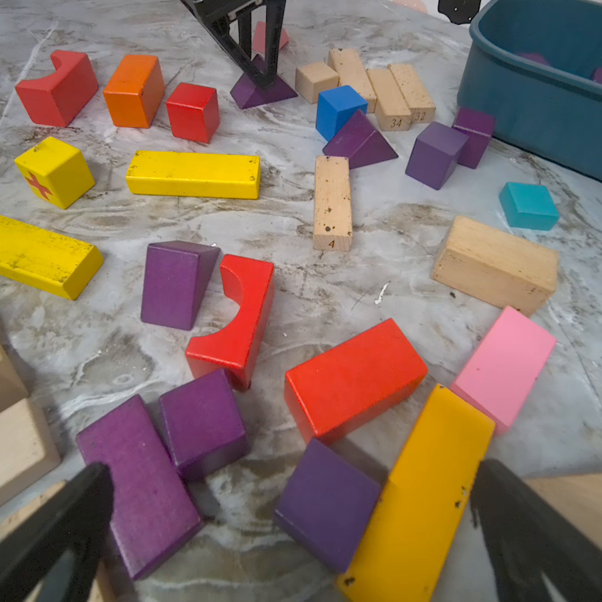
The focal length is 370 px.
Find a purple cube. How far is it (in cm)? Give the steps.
Position in the image: (329, 495)
Endpoints: (287, 484), (366, 526)
Size in pixels = sqrt((366 - 287)^2 + (526 - 484)^2) = 89 px
True size ≈ 3.0 cm
Distance from the camera = focal length * true size / size in pixels = 370 * 3.0 / 89 = 12.5 cm
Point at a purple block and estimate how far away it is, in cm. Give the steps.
Position in the image: (157, 520)
Endpoints: (101, 418), (169, 556)
Size in pixels = sqrt((169 - 101)^2 + (556 - 418)^2) = 154 px
True size ≈ 5.9 cm
Distance from the camera = focal length * true size / size in pixels = 370 * 5.9 / 154 = 14.2 cm
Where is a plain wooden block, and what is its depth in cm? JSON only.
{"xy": [491, 264], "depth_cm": 20.4}
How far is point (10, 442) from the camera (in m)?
0.155
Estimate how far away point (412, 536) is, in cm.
13.9
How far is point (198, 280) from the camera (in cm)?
20.1
